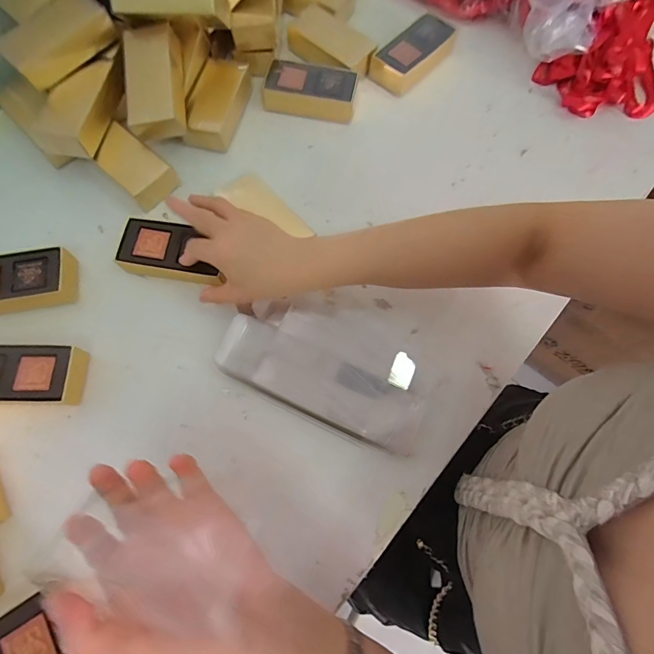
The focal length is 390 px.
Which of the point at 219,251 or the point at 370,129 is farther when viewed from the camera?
the point at 370,129

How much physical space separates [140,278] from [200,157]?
0.176m

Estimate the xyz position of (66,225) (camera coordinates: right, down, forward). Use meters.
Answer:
(-0.308, -0.119, 0.448)

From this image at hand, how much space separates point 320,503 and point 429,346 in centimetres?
19.1

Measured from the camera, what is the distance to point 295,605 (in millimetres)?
250

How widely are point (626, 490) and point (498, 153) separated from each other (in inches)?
16.56

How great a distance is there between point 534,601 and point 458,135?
48.4 centimetres

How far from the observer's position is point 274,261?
0.350m

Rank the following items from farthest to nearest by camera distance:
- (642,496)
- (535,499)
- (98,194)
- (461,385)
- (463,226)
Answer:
(98,194), (461,385), (463,226), (535,499), (642,496)

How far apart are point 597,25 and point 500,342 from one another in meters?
0.422

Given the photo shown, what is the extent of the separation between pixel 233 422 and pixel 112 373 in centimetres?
13.9

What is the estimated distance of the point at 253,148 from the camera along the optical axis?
487 mm

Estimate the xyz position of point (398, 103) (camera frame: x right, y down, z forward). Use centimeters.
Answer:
(9.1, -28.7, 50.3)

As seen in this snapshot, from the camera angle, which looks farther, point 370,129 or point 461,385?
point 370,129

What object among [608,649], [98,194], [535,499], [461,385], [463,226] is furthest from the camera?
[98,194]

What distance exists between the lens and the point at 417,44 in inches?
20.42

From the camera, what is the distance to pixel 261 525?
13.61 inches

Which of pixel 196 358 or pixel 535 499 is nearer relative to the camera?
pixel 535 499

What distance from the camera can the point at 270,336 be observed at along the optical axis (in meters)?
0.382

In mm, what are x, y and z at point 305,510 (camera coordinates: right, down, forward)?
(-21, 171, 358)

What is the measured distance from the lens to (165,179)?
44.4cm

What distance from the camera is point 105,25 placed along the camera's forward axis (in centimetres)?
43.1

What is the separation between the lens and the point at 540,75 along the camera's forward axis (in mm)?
533
